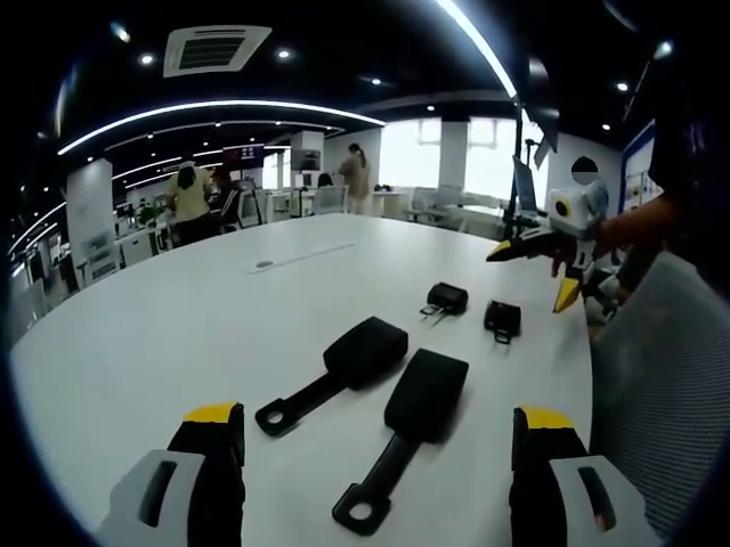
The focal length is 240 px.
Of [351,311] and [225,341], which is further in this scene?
[351,311]

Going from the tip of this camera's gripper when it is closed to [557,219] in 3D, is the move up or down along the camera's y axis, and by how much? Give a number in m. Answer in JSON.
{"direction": "up", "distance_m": 0.161}

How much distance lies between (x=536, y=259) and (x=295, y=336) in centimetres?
67.0

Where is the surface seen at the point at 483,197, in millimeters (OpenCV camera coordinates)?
(1741, -1518, 3425)

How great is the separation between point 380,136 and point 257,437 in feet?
18.687

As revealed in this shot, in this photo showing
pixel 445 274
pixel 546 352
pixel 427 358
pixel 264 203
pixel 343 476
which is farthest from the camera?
pixel 264 203

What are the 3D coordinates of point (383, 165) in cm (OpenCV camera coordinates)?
(18.6, -274.8, 477.3)

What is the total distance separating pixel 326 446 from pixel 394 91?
4965 millimetres

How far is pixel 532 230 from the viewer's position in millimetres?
308

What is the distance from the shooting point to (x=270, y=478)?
0.121 meters

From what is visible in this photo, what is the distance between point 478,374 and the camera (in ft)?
0.723

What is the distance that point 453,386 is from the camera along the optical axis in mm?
170

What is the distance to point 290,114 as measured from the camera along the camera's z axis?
3.889m

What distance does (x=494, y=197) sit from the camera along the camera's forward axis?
11.324 feet

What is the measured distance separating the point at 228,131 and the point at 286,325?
6109 mm

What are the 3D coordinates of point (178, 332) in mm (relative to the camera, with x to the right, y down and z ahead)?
(-281, 58, 257)

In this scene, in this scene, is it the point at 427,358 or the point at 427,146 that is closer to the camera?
the point at 427,358

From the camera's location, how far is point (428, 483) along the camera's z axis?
124 millimetres

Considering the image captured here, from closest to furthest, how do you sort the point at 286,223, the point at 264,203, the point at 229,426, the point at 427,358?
the point at 229,426
the point at 427,358
the point at 286,223
the point at 264,203

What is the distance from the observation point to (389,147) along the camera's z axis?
454.9 centimetres

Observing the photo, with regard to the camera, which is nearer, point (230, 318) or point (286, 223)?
point (230, 318)

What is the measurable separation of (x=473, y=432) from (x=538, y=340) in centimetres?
18.1

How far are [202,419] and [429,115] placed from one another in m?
5.143

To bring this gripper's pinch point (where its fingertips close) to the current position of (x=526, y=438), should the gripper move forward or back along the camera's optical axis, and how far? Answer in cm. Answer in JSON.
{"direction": "back", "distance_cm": 4.9}

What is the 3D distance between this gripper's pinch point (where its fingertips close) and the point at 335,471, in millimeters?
76

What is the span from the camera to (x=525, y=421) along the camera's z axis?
3.05 inches

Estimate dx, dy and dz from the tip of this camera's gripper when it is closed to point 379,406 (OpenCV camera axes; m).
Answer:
(0.000, 0.039, 0.074)
